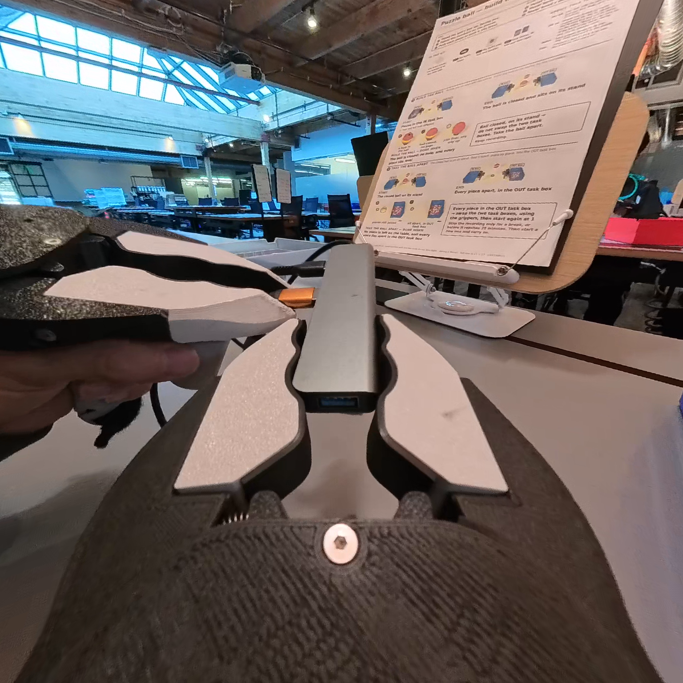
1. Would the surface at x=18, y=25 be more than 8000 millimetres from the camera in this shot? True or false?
false
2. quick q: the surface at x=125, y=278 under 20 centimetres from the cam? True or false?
true
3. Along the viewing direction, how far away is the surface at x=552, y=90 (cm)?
I'd estimate 36.6 centimetres.
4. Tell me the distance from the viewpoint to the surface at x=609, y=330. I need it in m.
Roughly 0.452 metres.
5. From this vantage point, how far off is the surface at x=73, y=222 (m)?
0.138 metres, roughly.
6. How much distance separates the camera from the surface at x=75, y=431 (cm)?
24.7 centimetres.
